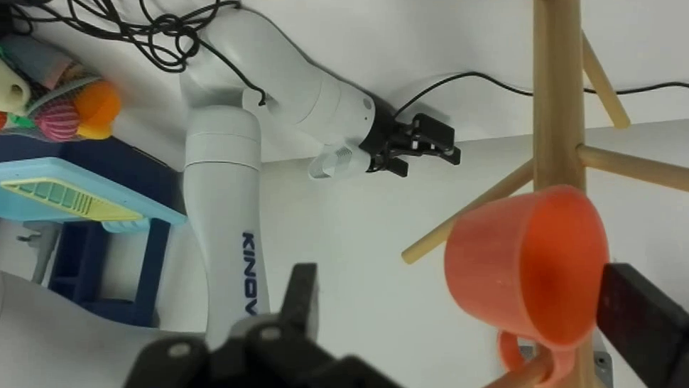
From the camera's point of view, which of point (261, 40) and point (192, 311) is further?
point (192, 311)

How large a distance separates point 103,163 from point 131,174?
0.189ft

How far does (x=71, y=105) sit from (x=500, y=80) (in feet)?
1.723

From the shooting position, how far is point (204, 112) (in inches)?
20.00

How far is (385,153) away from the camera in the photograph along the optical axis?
2.164 ft

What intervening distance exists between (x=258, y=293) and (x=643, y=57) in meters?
0.446

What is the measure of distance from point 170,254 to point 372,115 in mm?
530

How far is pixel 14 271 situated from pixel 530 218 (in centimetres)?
118.8

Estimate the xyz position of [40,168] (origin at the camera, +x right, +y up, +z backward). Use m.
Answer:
(-0.438, 0.037, -0.762)

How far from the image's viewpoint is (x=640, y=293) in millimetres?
134

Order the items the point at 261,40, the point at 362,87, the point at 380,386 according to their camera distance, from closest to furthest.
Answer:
the point at 380,386
the point at 261,40
the point at 362,87

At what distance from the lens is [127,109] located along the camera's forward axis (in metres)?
0.763

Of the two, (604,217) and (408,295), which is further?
(408,295)

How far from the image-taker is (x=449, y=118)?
69.1 centimetres

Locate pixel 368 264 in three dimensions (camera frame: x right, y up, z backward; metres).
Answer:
(0.036, -0.108, -0.791)

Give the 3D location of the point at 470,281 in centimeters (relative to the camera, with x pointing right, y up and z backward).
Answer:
(4.8, -3.3, -19.7)

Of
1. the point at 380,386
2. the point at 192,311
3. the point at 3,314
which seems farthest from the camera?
the point at 192,311

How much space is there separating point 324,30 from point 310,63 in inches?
1.89

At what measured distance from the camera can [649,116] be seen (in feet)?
2.065

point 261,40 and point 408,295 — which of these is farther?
point 408,295

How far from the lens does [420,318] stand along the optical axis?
2.397 ft

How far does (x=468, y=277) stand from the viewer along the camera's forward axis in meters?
0.198

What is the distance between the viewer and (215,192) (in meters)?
0.479
